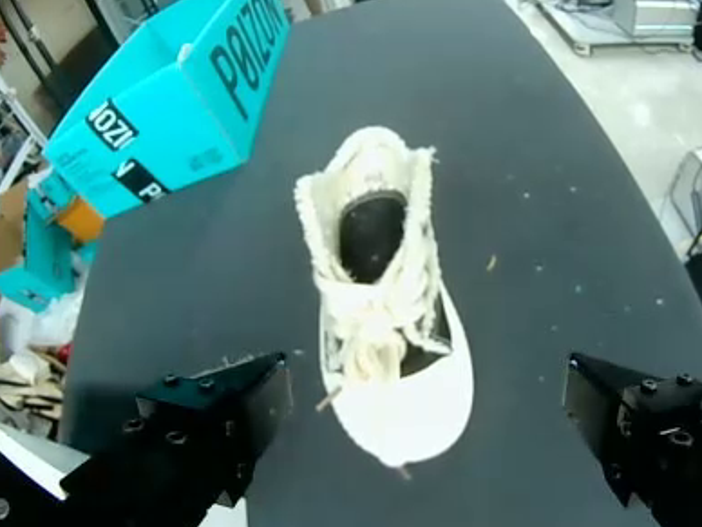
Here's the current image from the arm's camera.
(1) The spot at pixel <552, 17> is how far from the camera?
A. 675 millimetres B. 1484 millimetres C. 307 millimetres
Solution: B
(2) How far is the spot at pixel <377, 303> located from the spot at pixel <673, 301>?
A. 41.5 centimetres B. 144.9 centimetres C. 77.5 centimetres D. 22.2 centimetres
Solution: D
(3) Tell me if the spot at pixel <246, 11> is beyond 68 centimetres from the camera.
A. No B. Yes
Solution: A
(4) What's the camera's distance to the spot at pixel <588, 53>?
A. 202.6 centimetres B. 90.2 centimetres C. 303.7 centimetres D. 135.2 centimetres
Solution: D
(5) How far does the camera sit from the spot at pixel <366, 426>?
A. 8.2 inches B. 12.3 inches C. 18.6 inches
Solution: A
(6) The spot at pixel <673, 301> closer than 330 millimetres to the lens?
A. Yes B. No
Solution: A
